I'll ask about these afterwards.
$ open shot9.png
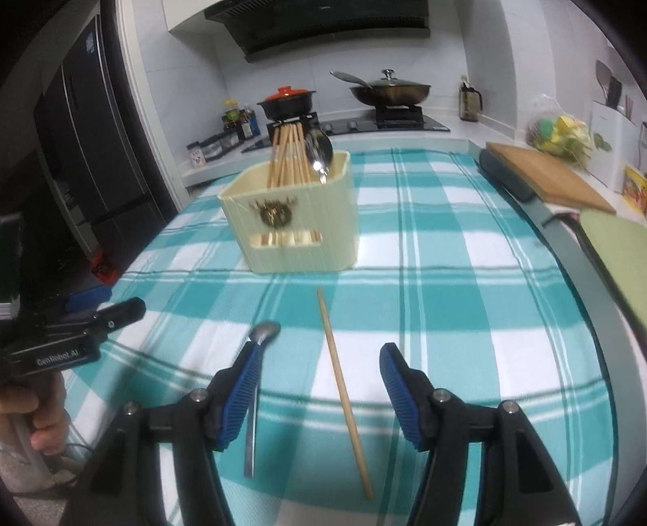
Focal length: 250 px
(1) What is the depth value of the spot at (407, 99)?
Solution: 66.6 centimeters
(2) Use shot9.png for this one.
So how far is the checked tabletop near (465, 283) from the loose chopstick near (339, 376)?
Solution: 18.2 centimeters
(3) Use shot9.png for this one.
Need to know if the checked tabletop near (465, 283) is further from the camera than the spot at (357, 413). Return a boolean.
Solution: true
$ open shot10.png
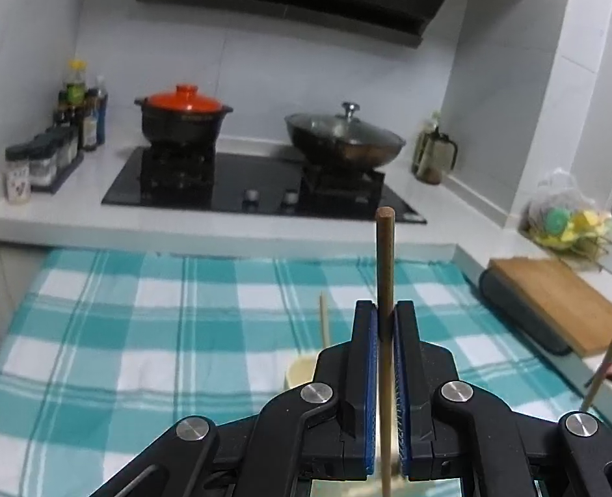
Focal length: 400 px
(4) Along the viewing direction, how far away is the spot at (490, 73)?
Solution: 104.0 centimeters
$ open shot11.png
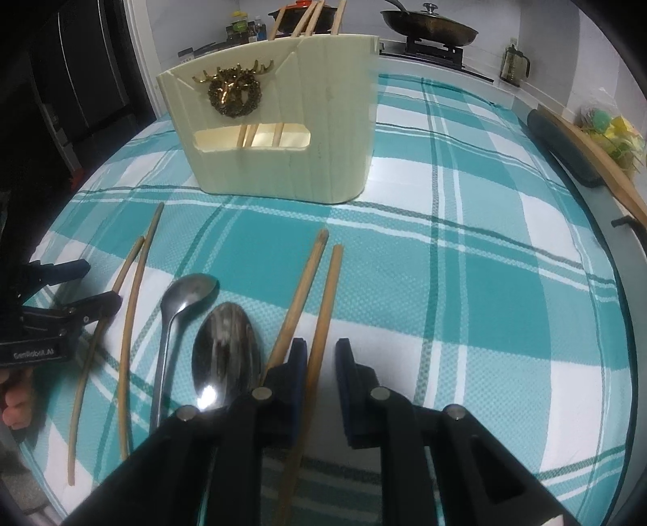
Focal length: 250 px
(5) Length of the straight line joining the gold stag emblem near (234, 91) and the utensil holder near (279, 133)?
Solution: 4.2 centimeters
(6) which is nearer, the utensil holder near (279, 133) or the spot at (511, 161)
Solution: the utensil holder near (279, 133)
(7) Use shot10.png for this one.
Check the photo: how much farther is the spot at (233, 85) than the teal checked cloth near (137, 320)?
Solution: 57.6 centimeters
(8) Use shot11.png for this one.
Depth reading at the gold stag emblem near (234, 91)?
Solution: 11.1 centimeters
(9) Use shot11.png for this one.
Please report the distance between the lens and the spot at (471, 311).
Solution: 12.9 centimeters
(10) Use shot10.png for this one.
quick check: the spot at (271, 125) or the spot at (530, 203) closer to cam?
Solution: the spot at (530, 203)
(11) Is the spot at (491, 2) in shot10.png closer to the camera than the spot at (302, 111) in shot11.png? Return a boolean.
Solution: false
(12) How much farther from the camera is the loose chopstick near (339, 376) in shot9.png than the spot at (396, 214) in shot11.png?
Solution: 4.1 centimeters
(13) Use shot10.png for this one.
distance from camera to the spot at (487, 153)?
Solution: 107.0 centimeters
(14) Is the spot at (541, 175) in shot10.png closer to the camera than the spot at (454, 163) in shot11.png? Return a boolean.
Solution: false
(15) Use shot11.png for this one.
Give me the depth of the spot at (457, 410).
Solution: 6.0 centimeters
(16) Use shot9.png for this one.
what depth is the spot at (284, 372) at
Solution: 22.9 centimeters
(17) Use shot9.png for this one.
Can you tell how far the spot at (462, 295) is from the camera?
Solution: 24.9 centimeters
